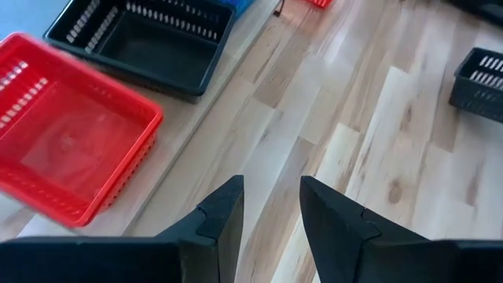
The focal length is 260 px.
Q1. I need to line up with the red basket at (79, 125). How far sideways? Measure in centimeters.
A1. Around 19.4cm to the left.

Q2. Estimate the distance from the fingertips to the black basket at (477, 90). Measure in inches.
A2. Approximately 16.8in.

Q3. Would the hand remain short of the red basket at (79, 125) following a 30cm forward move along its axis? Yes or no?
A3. no

